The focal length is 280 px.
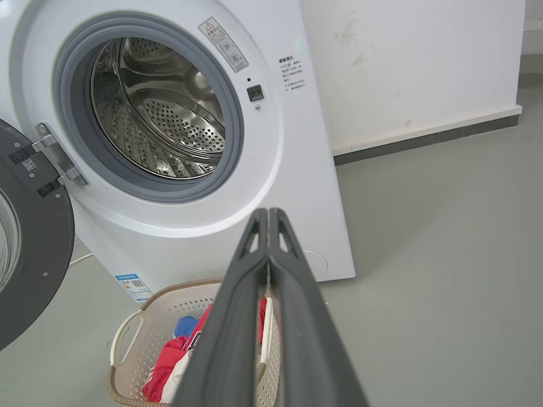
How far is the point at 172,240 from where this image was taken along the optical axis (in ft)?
2.054

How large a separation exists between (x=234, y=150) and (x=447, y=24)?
0.821 meters

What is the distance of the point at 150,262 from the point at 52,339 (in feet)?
1.605

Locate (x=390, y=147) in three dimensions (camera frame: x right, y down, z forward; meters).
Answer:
(0.457, -0.217, 1.085)

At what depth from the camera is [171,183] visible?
1.997 feet

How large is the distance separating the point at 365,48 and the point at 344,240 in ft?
2.213

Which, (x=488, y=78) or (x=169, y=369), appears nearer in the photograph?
(x=169, y=369)

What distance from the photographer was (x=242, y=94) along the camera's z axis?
447mm

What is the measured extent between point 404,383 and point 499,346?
18.0 cm

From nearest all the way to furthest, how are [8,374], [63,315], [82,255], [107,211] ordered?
[107,211], [8,374], [63,315], [82,255]

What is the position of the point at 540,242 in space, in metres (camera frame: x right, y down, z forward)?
(0.595, 0.086, 0.612)

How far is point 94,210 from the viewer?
60.0 centimetres

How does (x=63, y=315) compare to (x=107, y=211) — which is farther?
(x=63, y=315)

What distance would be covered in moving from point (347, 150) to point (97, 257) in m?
0.911

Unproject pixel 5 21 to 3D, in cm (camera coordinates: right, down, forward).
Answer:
(-41.1, -28.2, 39.5)

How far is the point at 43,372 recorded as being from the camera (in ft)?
2.379

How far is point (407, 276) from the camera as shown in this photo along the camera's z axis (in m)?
0.652

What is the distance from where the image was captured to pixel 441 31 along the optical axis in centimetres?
84.9

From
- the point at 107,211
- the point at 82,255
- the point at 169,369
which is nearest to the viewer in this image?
the point at 169,369

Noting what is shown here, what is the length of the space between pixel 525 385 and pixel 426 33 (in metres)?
0.924

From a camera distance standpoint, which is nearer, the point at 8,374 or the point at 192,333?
the point at 192,333

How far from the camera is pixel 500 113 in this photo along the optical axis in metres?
0.973

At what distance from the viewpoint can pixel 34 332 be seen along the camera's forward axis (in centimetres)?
87.4
